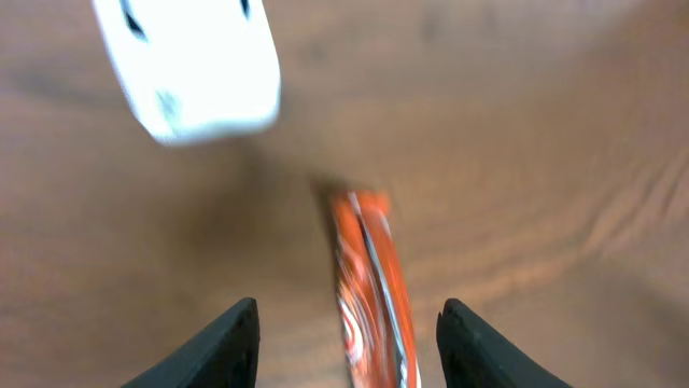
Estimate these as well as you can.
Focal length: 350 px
Estimate depth: the surface at <477, 217>. about 27.8 cm
Measure the surface at <431, 289> to the surface at <619, 92>, straight line. about 35.4 cm
Quick one: depth of the surface at <94, 356>? about 18.0 cm
So how far away from us is the surface at <162, 155> in this picture? about 23.1 cm
The surface at <284, 163> or the surface at <647, 38>, farther from camera? the surface at <647, 38>
What is the distance between the camera and the surface at <619, 92>? about 40.2 cm
What's the distance from my viewpoint to the surface at <431, 289>? about 24.4 cm
